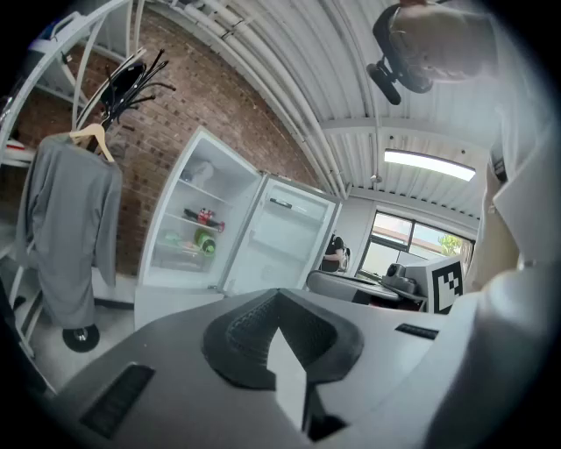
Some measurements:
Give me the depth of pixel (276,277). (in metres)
Approximately 0.719m.
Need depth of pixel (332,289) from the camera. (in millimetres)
Approximately 135mm.
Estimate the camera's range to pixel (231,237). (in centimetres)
Approximately 81.3cm.
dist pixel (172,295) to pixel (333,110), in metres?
Approximately 2.398m.
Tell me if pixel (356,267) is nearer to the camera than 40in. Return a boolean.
False
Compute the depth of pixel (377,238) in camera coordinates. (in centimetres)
Approximately 266.5cm.
